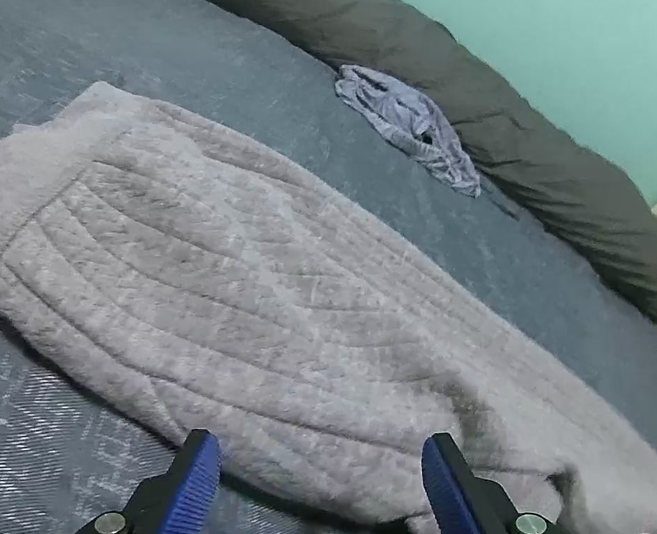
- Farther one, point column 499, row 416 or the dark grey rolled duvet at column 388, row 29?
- The dark grey rolled duvet at column 388, row 29 is the more distant one.
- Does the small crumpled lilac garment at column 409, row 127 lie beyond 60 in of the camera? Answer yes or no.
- No.
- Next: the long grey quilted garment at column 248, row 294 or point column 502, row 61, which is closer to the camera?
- That's the long grey quilted garment at column 248, row 294.
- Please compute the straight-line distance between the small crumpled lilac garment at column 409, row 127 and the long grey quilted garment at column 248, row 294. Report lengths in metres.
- roughly 0.582 m
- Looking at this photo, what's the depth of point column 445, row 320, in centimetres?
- Roughly 31.1 cm.
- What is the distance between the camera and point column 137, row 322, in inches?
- It's about 6.0 in away.
